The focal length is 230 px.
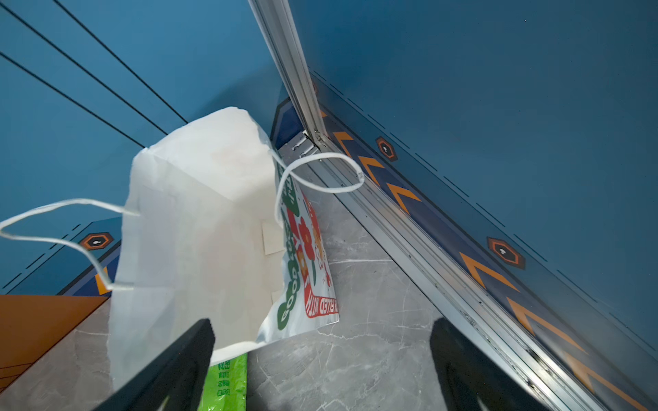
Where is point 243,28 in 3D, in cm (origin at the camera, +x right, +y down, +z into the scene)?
(-11.7, -24.0, 34.6)

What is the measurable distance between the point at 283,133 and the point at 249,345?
45.5cm

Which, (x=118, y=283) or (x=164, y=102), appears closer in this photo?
(x=118, y=283)

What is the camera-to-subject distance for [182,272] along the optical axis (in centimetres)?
25.2

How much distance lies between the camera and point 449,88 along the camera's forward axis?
19.5 cm

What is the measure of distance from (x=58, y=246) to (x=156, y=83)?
1.024ft

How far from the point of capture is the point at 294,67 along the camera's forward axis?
407 millimetres

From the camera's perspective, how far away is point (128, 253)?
207 millimetres

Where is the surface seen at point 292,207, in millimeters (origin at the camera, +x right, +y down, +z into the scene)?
(-27, 7, 217)

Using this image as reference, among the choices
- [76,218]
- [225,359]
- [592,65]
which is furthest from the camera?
[76,218]

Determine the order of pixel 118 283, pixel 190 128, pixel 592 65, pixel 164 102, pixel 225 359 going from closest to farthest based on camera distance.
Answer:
1. pixel 592 65
2. pixel 225 359
3. pixel 118 283
4. pixel 190 128
5. pixel 164 102

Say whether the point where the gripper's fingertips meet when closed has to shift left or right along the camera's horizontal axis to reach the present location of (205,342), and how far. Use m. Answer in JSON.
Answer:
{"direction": "left", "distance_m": 0.044}

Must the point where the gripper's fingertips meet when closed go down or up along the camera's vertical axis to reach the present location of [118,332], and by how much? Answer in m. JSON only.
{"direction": "down", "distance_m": 0.046}

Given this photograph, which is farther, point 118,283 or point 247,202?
point 247,202

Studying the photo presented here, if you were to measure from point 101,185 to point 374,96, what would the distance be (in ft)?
1.430

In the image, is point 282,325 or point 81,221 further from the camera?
point 81,221

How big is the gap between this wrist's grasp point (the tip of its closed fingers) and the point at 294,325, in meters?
0.115

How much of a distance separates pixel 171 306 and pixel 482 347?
0.410m

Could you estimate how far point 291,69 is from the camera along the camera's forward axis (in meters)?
0.409

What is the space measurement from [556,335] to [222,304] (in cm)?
43.7

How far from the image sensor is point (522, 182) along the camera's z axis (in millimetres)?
194

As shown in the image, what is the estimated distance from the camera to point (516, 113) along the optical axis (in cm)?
16.3

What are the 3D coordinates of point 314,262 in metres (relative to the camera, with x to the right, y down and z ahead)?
(-0.007, 0.065, 0.253)

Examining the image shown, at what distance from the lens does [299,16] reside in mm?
318

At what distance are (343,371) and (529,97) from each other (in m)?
0.390

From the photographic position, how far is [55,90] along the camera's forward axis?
0.267m

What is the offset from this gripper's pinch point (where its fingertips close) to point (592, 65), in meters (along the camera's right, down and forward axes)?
(0.139, -0.113, 0.022)
